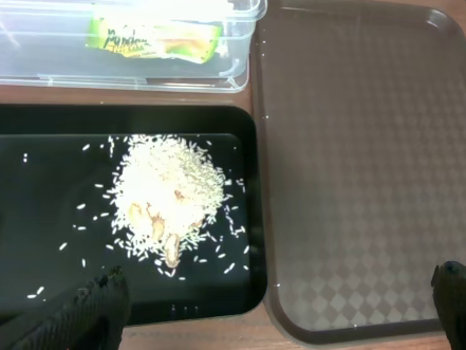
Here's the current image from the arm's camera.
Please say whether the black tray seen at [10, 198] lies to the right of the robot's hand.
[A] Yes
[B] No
B
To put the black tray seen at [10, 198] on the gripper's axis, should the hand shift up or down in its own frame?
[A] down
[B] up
A
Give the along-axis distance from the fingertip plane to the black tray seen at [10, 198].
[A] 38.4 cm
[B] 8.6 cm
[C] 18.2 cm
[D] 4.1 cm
C
